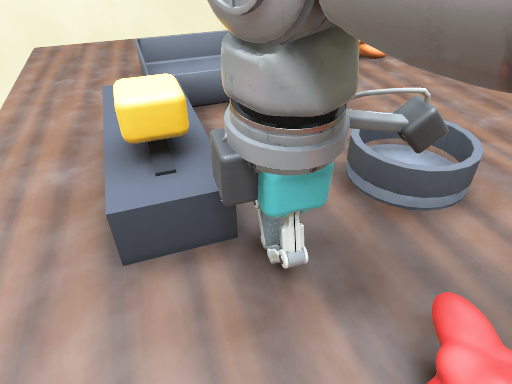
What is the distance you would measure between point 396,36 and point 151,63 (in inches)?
24.56

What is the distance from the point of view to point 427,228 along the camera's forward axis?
299 millimetres

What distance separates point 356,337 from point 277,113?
0.15 meters

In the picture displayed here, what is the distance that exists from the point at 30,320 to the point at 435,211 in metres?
0.32

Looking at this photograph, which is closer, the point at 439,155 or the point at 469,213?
the point at 469,213

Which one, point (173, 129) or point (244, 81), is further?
point (173, 129)

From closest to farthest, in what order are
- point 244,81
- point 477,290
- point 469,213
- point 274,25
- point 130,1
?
point 274,25
point 244,81
point 477,290
point 469,213
point 130,1

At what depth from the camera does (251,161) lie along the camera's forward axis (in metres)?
0.19

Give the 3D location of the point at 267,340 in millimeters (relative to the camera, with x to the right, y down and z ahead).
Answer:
(7, 90, 220)

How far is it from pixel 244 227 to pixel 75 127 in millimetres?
294

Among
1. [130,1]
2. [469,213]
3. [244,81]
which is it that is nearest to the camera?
[244,81]

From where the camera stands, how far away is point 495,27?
0.09 metres

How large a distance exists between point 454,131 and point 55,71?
2.118 feet

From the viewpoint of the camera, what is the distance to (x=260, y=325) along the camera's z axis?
0.749 feet

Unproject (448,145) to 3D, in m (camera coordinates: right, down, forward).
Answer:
(0.196, -0.047, 0.367)

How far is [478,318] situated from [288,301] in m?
0.11

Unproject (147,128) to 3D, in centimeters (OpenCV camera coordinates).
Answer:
(-8.2, -4.8, 27.2)

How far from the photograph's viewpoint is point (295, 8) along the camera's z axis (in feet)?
0.41

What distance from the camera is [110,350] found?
216 mm

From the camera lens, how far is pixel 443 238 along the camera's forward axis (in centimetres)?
29.0

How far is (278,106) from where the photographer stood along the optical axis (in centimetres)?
16.0

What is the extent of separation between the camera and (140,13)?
2001mm

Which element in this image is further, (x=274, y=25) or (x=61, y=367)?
(x=61, y=367)
